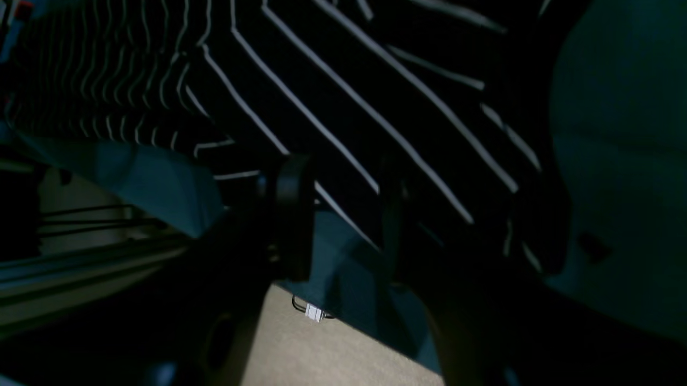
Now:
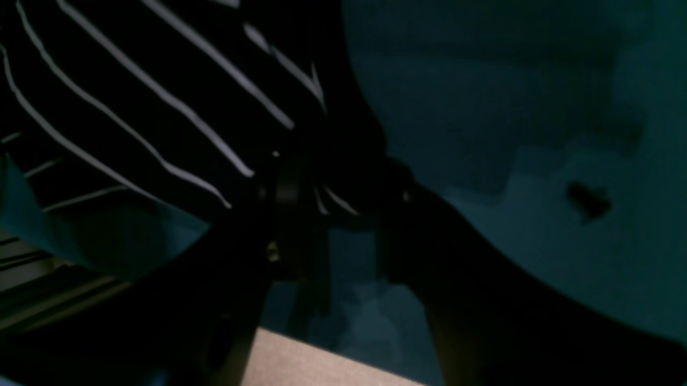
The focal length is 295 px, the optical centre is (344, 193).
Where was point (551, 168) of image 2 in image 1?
[565, 215]
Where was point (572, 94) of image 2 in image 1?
[587, 161]
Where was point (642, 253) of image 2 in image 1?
[635, 294]
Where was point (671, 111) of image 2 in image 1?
[667, 185]
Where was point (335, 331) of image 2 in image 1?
[374, 318]
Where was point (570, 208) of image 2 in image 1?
[578, 248]
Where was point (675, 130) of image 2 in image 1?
[670, 200]
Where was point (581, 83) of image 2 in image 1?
[595, 154]
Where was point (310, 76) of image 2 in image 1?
[388, 122]
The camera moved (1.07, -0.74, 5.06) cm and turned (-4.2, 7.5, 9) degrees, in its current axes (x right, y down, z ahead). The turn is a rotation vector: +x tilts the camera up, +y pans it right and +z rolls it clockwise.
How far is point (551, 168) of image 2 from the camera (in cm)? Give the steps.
Same point in image 1: (565, 215)
Lens distortion: small
With the camera's turn undone = (565, 215) rotated by (4.2, -7.5, -9) degrees = (509, 163)
Shift in x = 509 − 551 = -42 px
Pixels from centre = 509 − 344 = 165 px
Depth = (focal length × move right − pixels from centre × move ahead) / shift = (295 × 1.07 − 165 × 5.06) / (-42) = (315.65 − 834.9) / (-42) = -519.25 / (-42) = 12.4 cm
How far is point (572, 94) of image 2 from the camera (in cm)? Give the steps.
Same point in image 1: (587, 161)
Lens distortion: small
With the camera's turn undone = (587, 161) rotated by (4.2, -7.5, -9) degrees = (522, 111)
Shift in x = 522 − 572 = -50 px
Pixels from centre = 522 − 344 = 178 px
Depth = (focal length × move right − pixels from centre × move ahead) / shift = (295 × 1.07 − 178 × 5.06) / (-50) = (315.65 − 900.68) / (-50) = -585.03 / (-50) = 11.7 cm
